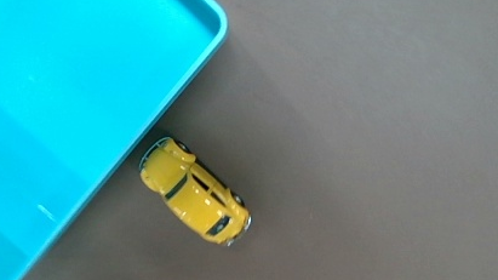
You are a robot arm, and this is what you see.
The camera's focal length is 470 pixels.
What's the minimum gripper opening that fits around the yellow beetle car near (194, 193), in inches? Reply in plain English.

The physical width of the yellow beetle car near (194, 193) comes out to 2.0 in.

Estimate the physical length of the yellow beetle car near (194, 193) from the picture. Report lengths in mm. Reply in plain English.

The maximum extent of the yellow beetle car near (194, 193) is roughly 112 mm.

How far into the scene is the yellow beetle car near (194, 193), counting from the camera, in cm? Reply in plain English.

The camera is separated from the yellow beetle car near (194, 193) by 39.9 cm.

